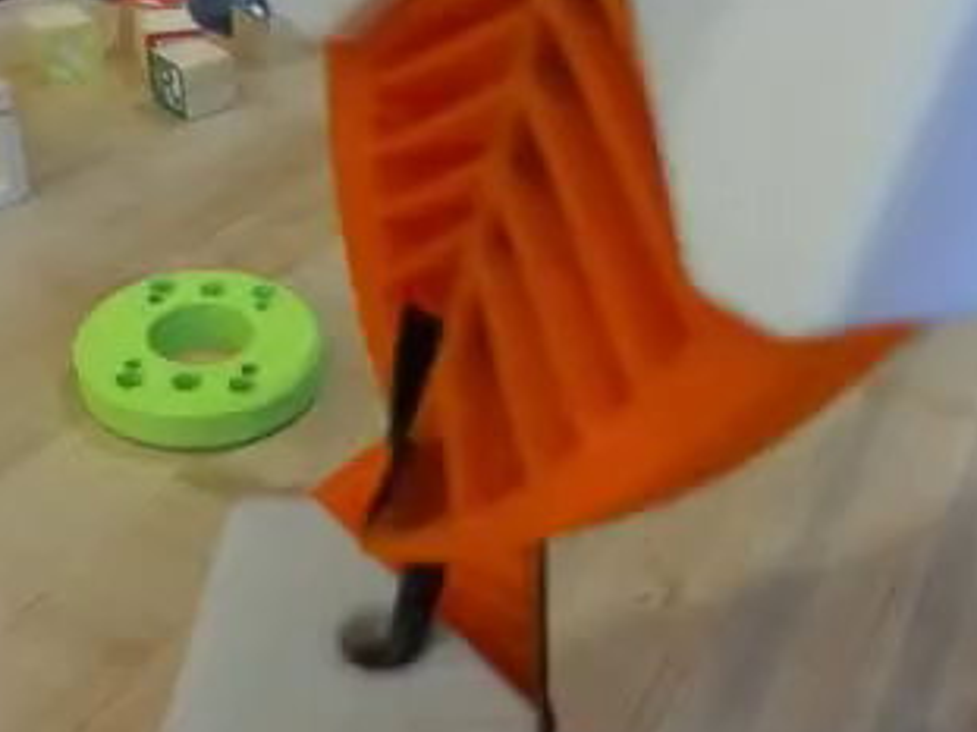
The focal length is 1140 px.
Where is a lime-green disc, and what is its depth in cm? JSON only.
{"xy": [199, 344], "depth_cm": 43.9}
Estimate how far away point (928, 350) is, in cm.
49.6
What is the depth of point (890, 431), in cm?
44.9
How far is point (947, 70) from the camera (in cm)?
8.5
